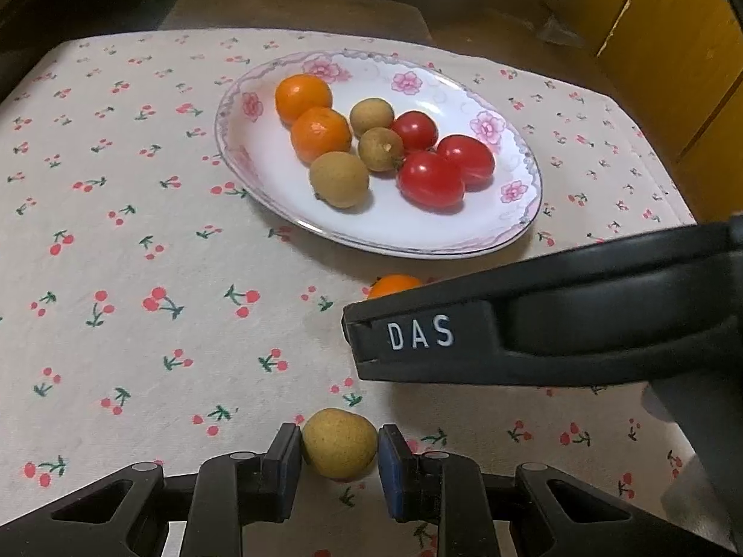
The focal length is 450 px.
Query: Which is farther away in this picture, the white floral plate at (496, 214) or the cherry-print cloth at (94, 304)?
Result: The white floral plate.
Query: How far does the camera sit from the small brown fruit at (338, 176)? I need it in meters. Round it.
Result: 0.21 meters.
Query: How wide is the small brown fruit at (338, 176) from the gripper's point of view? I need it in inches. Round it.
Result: 1 inch.
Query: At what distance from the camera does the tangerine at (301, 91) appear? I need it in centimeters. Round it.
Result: 23 centimeters.
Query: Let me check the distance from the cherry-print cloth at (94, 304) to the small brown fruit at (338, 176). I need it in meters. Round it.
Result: 0.13 meters.
